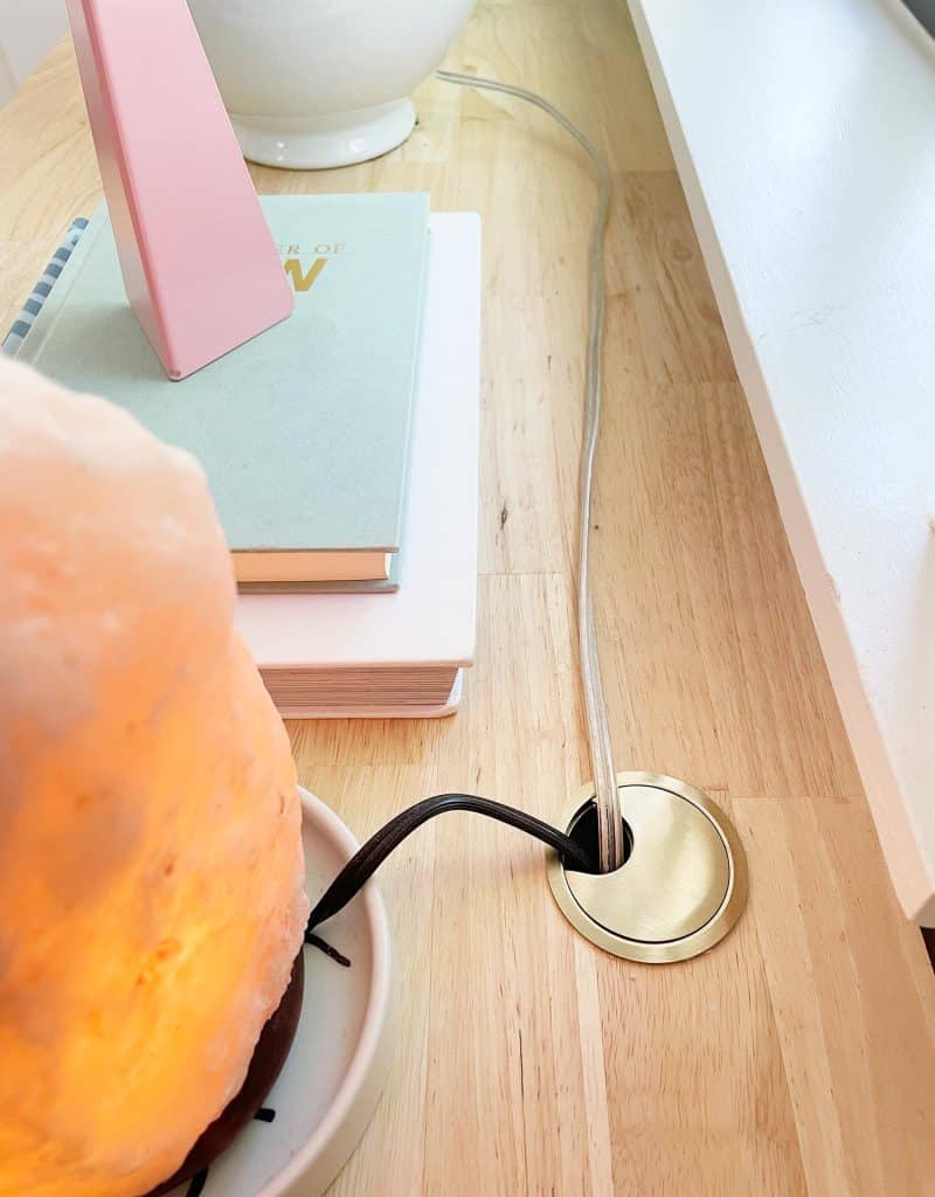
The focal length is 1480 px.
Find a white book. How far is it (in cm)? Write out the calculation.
Pixel: (435, 540)
Opposite edges: (348, 715), (478, 220)
Apparent span = √((478 − 348)² + (715 − 220)²) = 512 px
Actual span ≈ 20.7 cm
Depth = focal length × actual span / apparent span = 1480 × 20.7 / 512 = 59.8 cm
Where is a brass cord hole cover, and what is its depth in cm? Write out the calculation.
Pixel: (657, 874)
Opposite edges: (602, 946), (712, 802)
Apparent span = √((712 − 602)² + (946 − 802)²) = 181 px
Actual span ≈ 6.8 cm
Depth = focal length × actual span / apparent span = 1480 × 6.8 / 181 = 55.6 cm
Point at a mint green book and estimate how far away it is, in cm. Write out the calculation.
Pixel: (279, 387)
Opposite edges: (103, 207), (401, 527)
Apparent span = √((401 − 103)² + (527 − 207)²) = 437 px
Actual span ≈ 19.0 cm
Depth = focal length × actual span / apparent span = 1480 × 19.0 / 437 = 64.3 cm
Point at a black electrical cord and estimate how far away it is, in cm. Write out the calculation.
Pixel: (413, 823)
Opposite edges: (312, 911), (554, 828)
Apparent span = √((554 − 312)² + (911 − 828)²) = 256 px
Actual span ≈ 9.0 cm
Depth = focal length × actual span / apparent span = 1480 × 9.0 / 256 = 52.0 cm
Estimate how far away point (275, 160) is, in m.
0.894
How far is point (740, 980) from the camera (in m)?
0.532
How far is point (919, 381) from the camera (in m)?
0.564
